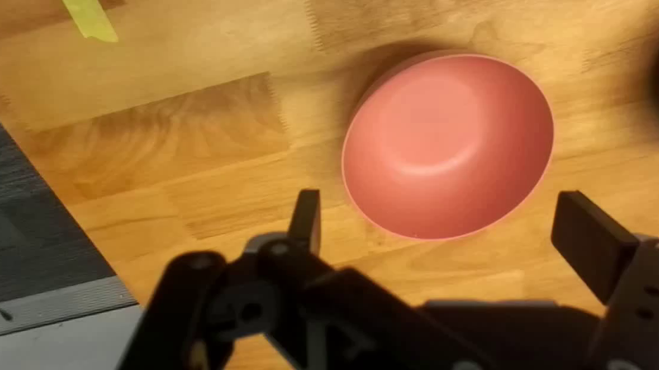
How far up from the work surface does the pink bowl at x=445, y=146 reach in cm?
In this pose, the height of the pink bowl at x=445, y=146 is 5.9cm.
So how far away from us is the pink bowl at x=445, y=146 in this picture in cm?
The distance from the camera to the pink bowl at x=445, y=146 comes out to 41.4cm.
